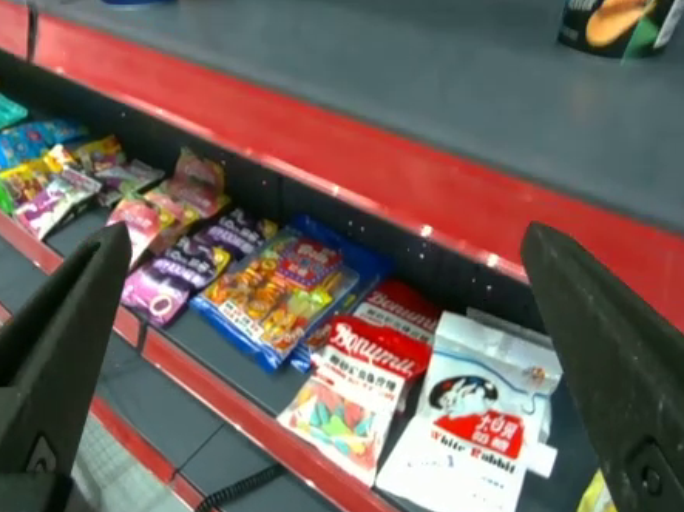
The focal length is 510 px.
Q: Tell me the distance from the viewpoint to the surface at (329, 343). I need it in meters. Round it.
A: About 0.63 m from the camera.
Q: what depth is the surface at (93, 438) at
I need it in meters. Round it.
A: Around 1.08 m.
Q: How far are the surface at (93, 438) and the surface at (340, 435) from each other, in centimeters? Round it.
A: The distance is about 78 cm.
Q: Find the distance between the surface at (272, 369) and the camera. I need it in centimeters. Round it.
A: Close to 62 cm.
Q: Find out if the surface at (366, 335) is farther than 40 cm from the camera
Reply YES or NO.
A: YES.
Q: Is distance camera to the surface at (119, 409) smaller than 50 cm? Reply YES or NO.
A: NO.
